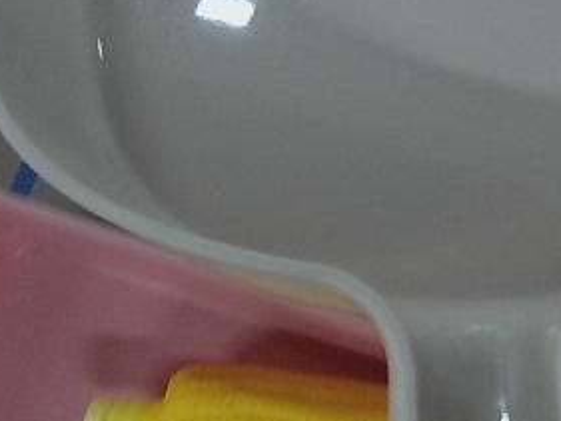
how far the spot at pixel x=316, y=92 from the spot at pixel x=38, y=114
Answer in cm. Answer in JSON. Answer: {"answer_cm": 7.0}
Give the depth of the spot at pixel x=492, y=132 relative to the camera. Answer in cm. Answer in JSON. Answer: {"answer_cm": 23.2}
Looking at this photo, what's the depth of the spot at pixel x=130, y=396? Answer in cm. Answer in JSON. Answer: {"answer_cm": 42.8}
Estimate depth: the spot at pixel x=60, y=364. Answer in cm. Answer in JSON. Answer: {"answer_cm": 43.6}
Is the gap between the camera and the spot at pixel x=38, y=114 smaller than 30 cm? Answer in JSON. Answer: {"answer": true}
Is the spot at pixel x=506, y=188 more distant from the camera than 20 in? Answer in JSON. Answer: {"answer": false}
